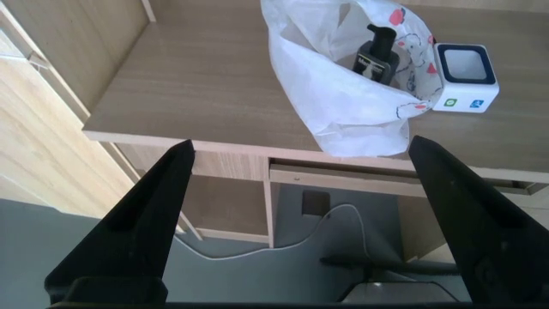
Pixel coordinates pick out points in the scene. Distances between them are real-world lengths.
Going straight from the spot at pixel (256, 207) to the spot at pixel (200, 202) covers 0.207 m.
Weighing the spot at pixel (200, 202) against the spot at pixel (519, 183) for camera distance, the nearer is the spot at pixel (519, 183).
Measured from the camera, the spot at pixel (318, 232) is 1.113 m away.
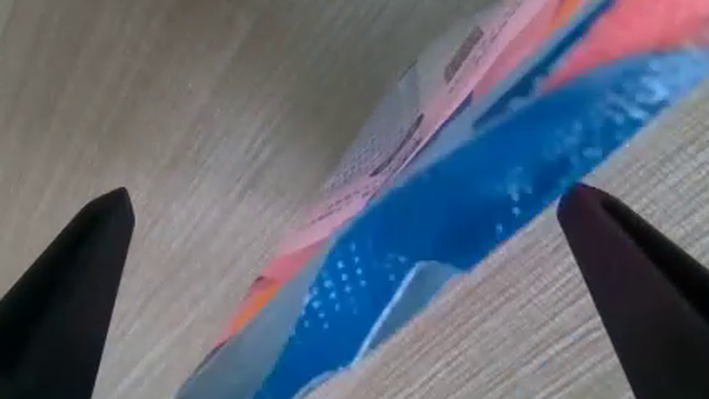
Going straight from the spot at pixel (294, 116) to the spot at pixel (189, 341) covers 0.134 m.
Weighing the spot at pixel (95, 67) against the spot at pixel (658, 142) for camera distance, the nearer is the spot at pixel (658, 142).
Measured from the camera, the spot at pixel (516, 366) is 0.232 m away.
